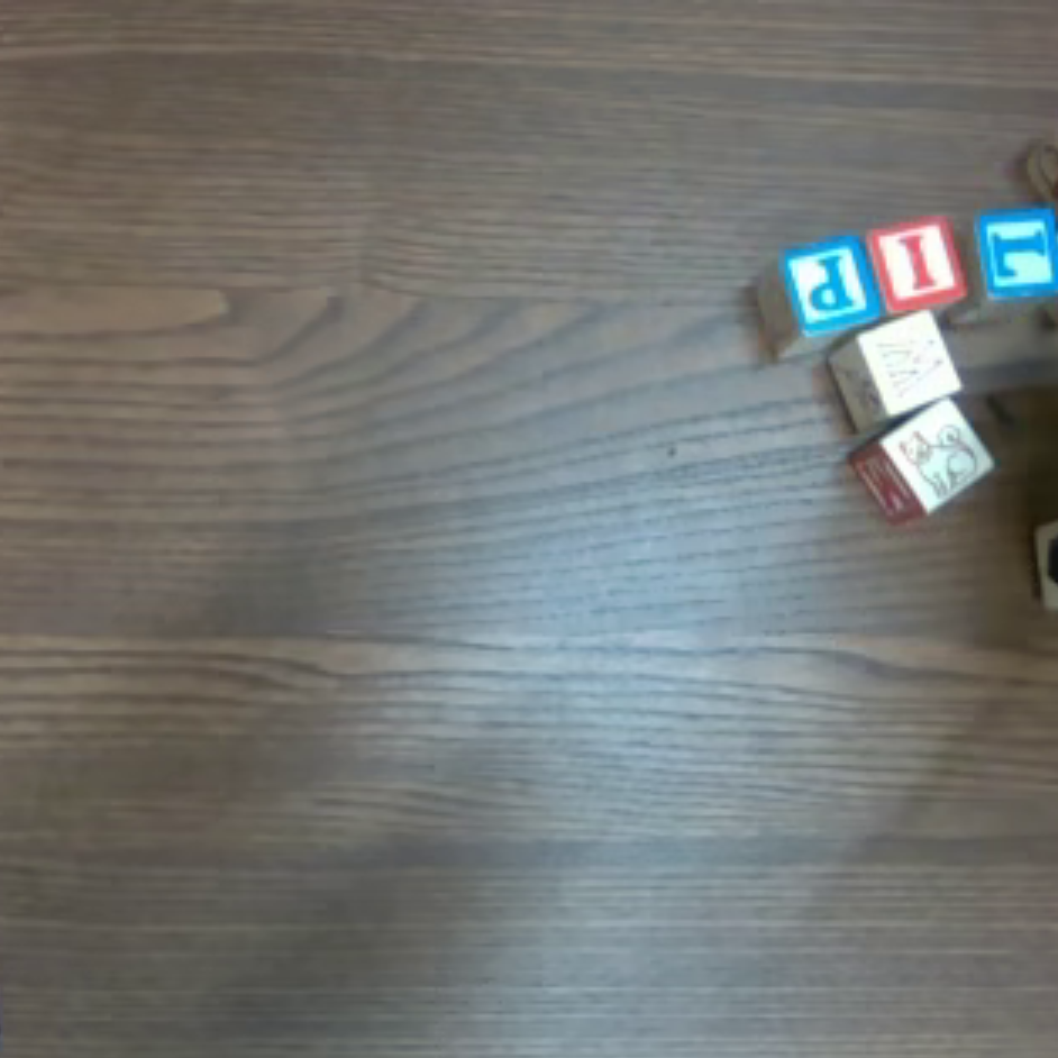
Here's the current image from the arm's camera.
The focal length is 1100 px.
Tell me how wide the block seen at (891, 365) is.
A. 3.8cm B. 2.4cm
A.

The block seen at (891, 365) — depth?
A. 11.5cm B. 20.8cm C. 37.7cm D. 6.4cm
C.

